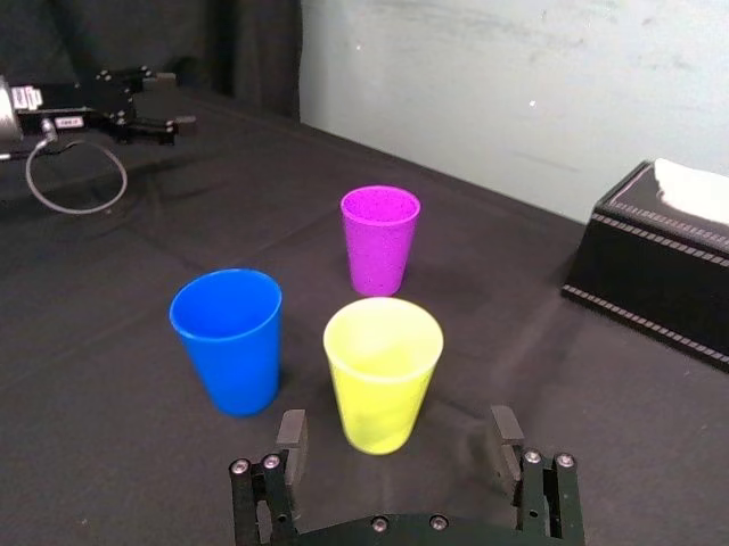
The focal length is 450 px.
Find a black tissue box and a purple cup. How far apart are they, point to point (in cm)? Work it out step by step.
Black tissue box: pixel (652, 262), depth ~ 33.8 cm
Purple cup: pixel (383, 211), depth ~ 40.0 cm
Difference in the image plane ~ 20.8 cm
Depth difference = 40.0 - 33.8 = 6.2 cm
Total distance = sqrt(difference in the image plane**2 + depth difference**2) = sqrt(20.8**2 + 6.2**2) = 21.7 cm
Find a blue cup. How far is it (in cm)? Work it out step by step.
Pixel: (226, 313)
Edge pixels: (226, 270), (226, 412)
Size in the image = 412 - 270 = 142 px
True size ~ 9.2 cm
Depth = focal length * true size / size in the image = 450 * 9.2 / 142 = 29.2 cm
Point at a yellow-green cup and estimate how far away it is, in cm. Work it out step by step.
Pixel: (383, 341)
Edge pixels: (347, 437), (398, 299)
Size in the image = sqrt((398 - 347)**2 + (437 - 299)**2) = 147 px
True size ~ 9.1 cm
Depth = focal length * true size / size in the image = 450 * 9.1 / 147 = 27.9 cm
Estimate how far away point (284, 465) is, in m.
0.152
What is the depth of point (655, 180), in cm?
38.8
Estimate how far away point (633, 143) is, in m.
0.665
